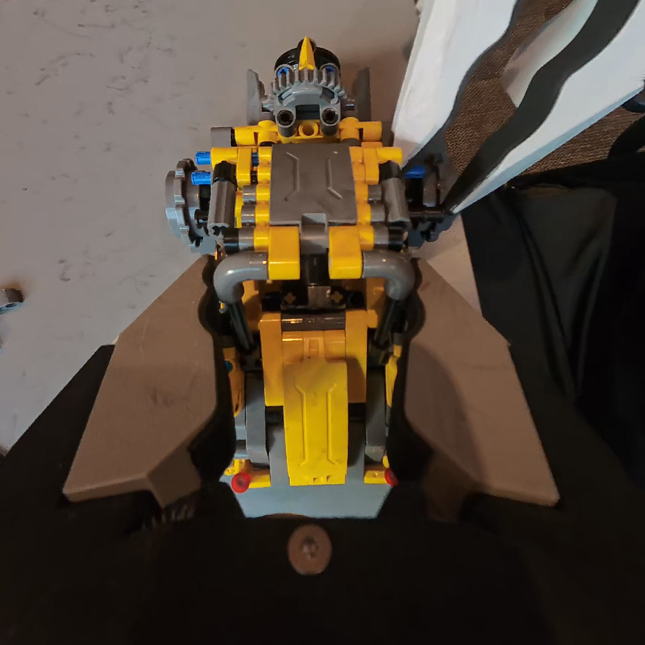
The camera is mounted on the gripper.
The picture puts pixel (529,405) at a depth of 0.08 metres.
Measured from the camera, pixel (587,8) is 0.11 metres away.
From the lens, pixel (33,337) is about 0.18 metres away.
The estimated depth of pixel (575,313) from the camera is 0.29 metres.
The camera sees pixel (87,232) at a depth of 0.19 metres.
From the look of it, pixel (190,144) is 0.19 metres from the camera.
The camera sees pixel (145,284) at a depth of 0.19 metres.
